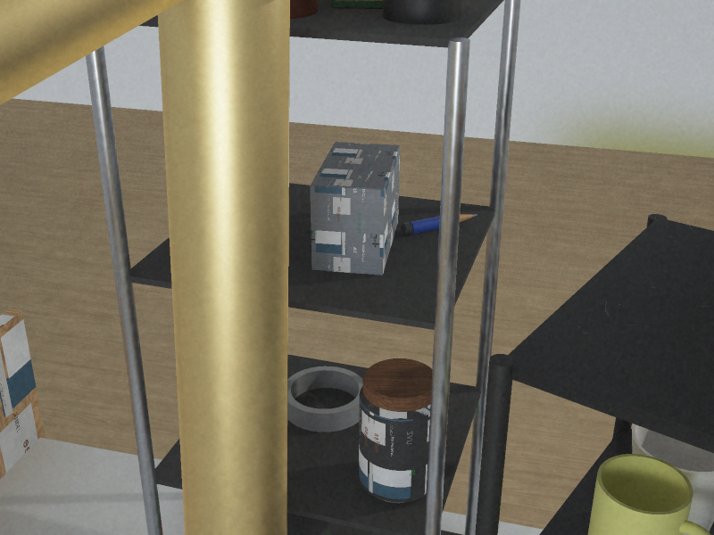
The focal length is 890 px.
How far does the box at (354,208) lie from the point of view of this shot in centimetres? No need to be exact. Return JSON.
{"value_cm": 77}
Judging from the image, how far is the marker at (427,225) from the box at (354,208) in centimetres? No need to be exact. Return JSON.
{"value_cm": 13}
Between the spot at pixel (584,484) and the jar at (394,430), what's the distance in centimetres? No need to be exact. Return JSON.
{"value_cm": 20}
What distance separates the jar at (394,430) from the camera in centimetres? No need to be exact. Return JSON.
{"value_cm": 81}
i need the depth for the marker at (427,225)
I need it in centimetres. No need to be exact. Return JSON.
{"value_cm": 87}
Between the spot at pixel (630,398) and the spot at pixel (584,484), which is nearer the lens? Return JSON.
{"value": "spot at pixel (630,398)"}
